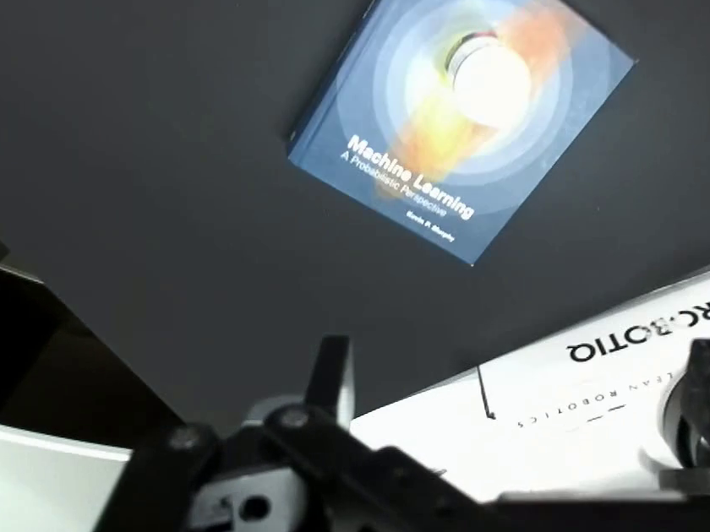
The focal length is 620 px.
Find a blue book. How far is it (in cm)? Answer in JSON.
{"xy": [476, 75], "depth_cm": 44.3}
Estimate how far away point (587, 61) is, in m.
0.524
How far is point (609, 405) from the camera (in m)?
0.671
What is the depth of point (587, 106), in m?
0.545
